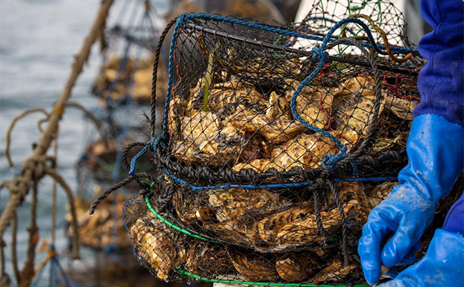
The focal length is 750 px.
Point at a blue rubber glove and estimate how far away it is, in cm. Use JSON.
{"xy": [412, 193], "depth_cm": 109.3}
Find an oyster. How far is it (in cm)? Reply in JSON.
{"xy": [309, 150], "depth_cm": 116.8}
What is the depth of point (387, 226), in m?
1.096
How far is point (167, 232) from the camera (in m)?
1.306
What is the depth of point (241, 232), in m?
1.183
